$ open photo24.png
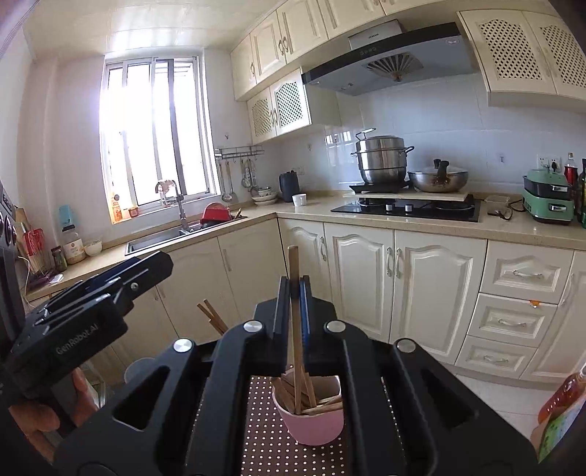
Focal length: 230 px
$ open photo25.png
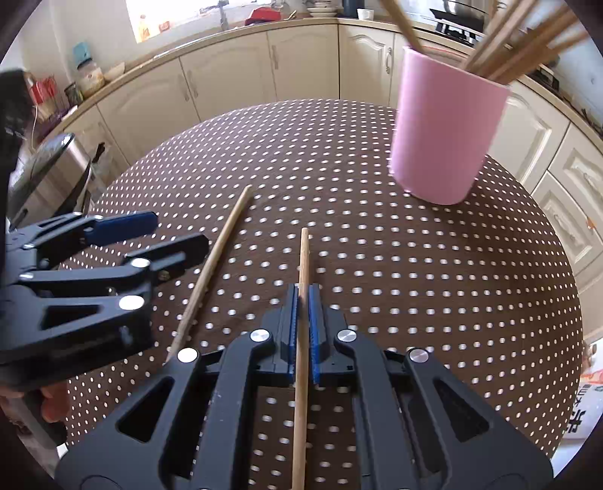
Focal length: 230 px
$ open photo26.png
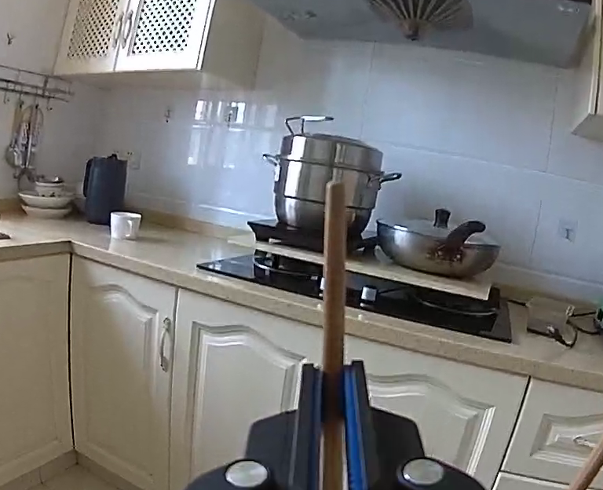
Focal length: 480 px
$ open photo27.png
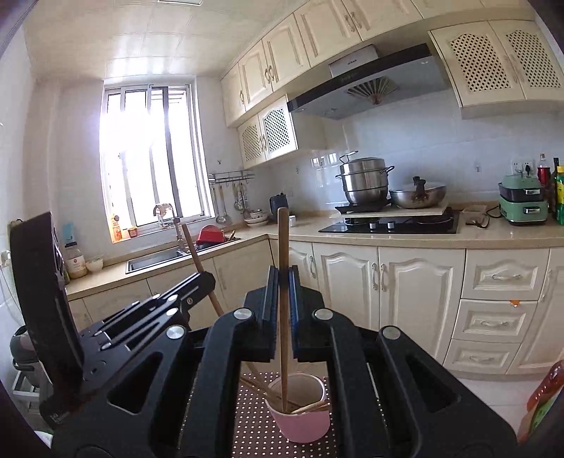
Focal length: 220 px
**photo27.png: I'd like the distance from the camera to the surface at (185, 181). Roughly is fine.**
1.80 m

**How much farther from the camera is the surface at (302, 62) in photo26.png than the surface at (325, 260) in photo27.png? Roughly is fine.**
0.44 m

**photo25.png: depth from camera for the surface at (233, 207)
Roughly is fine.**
0.19 m

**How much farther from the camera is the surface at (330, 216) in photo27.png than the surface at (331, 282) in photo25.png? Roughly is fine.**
1.53 m

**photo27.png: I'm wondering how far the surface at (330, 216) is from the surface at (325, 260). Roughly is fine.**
0.57 m

